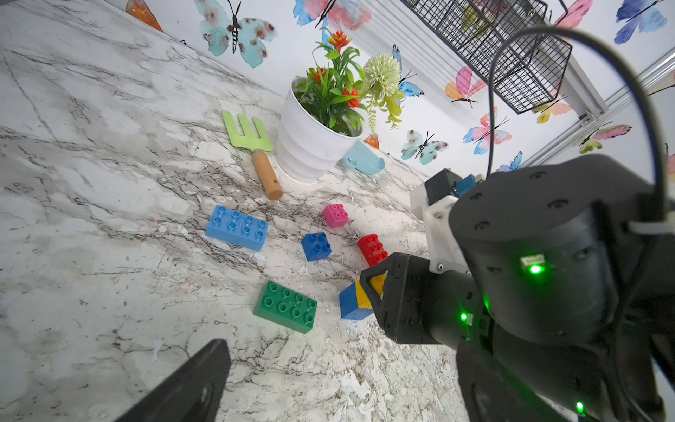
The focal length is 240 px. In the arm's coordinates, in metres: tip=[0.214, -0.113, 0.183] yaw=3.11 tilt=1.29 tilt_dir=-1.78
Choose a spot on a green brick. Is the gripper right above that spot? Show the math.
Green brick: pixel (284, 306)
Going straight down, the gripper lands at: (232, 407)
Offset right in the picture ≈ 0.024 m
Offset up in the picture ≈ 0.081 m
Picture right, in the arm's axes = (cos(yaw), sin(yaw)) = (cos(3.11), sin(3.11)) = (-1.000, 0.032)
Picture up, in the arm's axes = (-sin(yaw), cos(yaw)) = (-0.032, -1.000)
Move = offset right · picture right + offset up · picture up = 0.024 · (-1.000, 0.032) + 0.081 · (-0.032, -1.000) = (-0.027, -0.080) m
Goal = tip + move = (0.214, -0.113) + (-0.027, -0.080) = (0.187, -0.193) m
Length of the move = √((-0.027)² + (-0.080)²) = 0.084 m
Lined up (within 0.02 m)? 0.084 ≥ 0.02, so no
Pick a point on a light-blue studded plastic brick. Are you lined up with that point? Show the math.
Light-blue studded plastic brick: pixel (235, 227)
Going straight down, the gripper lands at: (232, 407)
Offset right in the picture ≈ -0.049 m
Offset up in the picture ≈ 0.151 m
Picture right, in the arm's axes = (cos(yaw), sin(yaw)) = (cos(3.11), sin(3.11)) = (-1.000, 0.032)
Picture up, in the arm's axes = (-sin(yaw), cos(yaw)) = (-0.032, -1.000)
Move = offset right · picture right + offset up · picture up = -0.049 · (-1.000, 0.032) + 0.151 · (-0.032, -1.000) = (0.044, -0.153) m
Goal = tip + move = (0.214, -0.113) + (0.044, -0.153) = (0.258, -0.266) m
Length of the move = √(0.044² + (-0.153)²) = 0.159 m
Lined up (within 0.02 m)? 0.159 ≥ 0.02, so no
